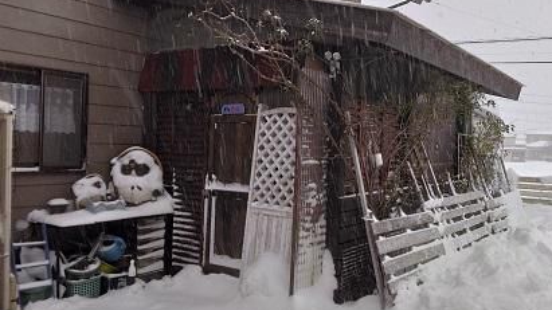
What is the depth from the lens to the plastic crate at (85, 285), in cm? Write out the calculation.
Edge pixels: (65, 286), (101, 286)
Physical size across the view ≈ 39.2 cm
Apparent size = 101 - 65 = 36 px
Focal length ≈ 460 px
Depth = focal length × physical size / apparent size = 460 × 39.2 / 36 = 500.9 cm
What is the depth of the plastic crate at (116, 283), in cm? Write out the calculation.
Edge pixels: (100, 286), (129, 277)
Physical size across the view ≈ 34.7 cm
Apparent size = √((129 - 100)² + (286 - 277)²) = 30 px
Depth = focal length × physical size / apparent size = 460 × 34.7 / 30 = 532.1 cm
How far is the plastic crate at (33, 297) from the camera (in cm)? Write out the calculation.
Edge pixels: (18, 299), (52, 292)
Physical size across the view ≈ 35.1 cm
Apparent size = √((52 - 18)² + (299 - 292)²) = 35 px
Depth = focal length × physical size / apparent size = 460 × 35.1 / 35 = 461.3 cm
